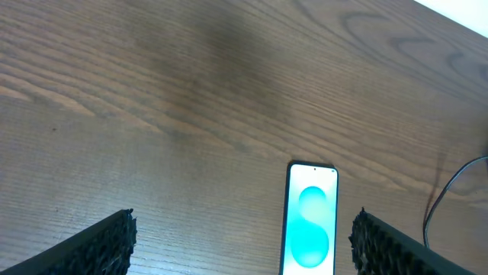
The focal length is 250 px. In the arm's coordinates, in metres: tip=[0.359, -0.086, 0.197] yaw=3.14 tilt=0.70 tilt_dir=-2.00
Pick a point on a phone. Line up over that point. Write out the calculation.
Phone: pixel (313, 178)
Spot straight below the gripper: (186, 195)
Offset right in the picture: about 0.164 m
Offset up in the picture: about 0.020 m
Picture right, in the arm's axes = (cos(yaw), sin(yaw)) = (cos(3.14), sin(3.14)) = (-1.000, 0.002)
Picture up, in the arm's axes = (-sin(yaw), cos(yaw)) = (-0.002, -1.000)
Move = offset right * picture right + offset up * picture up = 0.164 * (-1.000, 0.002) + 0.020 * (-0.002, -1.000) = (-0.164, -0.020) m
Goal = tip + move = (0.359, -0.086) + (-0.164, -0.020) = (0.195, -0.106) m
Distance to move = sqrt((-0.164)^2 + (-0.020)^2) = 0.165 m
Lined up before the move (within 0.02 m)? 0.165 >= 0.02, so no
